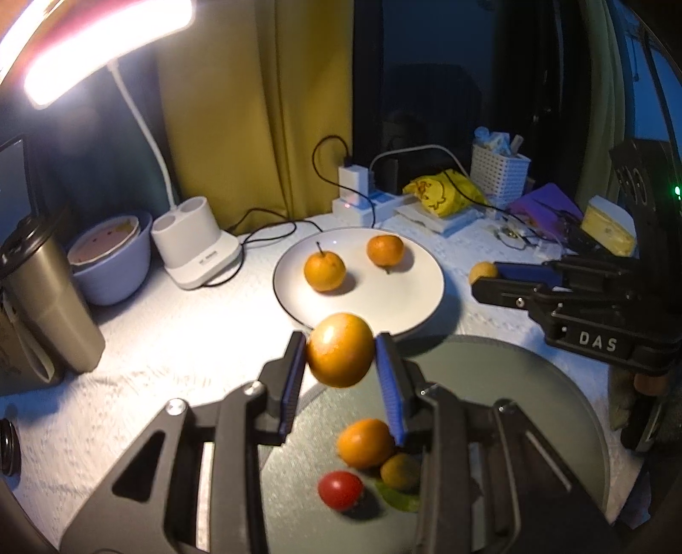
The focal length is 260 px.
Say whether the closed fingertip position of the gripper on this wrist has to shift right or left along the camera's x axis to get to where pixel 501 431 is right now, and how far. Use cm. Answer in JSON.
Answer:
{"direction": "right", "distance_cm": 4.6}

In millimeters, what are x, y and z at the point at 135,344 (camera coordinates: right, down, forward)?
(-219, 74, 211)

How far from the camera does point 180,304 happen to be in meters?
0.26

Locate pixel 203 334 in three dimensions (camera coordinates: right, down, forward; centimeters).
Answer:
(-13.6, 5.9, 23.2)

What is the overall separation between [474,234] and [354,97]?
0.30 meters

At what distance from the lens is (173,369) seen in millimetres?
196

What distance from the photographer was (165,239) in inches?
10.65

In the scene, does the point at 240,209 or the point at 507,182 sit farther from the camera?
the point at 507,182

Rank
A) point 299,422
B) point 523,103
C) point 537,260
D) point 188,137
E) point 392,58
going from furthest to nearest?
point 523,103 → point 392,58 → point 537,260 → point 188,137 → point 299,422

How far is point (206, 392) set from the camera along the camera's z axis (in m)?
0.18

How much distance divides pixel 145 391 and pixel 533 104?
124.1 cm

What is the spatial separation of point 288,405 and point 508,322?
0.26 m

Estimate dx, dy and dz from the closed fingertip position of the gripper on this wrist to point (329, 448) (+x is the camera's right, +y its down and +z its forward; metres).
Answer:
(-0.007, 0.085, 0.023)

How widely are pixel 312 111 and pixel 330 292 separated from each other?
24.8cm

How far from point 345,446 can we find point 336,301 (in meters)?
0.15

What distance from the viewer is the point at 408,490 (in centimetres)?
12.2

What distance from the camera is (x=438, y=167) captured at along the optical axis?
1.411 ft

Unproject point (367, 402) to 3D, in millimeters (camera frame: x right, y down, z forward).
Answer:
(21, 97, 181)

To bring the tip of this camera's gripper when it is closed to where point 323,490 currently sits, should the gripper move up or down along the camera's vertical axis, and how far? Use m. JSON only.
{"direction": "down", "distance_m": 0.089}

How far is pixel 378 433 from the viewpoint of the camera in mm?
137

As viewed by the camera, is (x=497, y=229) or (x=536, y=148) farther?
(x=536, y=148)

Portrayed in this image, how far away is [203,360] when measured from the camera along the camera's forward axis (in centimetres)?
20.8

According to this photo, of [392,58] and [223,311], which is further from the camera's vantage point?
[392,58]

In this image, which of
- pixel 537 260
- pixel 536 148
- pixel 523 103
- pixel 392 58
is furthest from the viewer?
pixel 536 148

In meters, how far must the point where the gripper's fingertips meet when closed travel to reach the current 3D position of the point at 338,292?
0.14

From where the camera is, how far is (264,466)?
0.458 feet

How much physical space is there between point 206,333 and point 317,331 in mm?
175
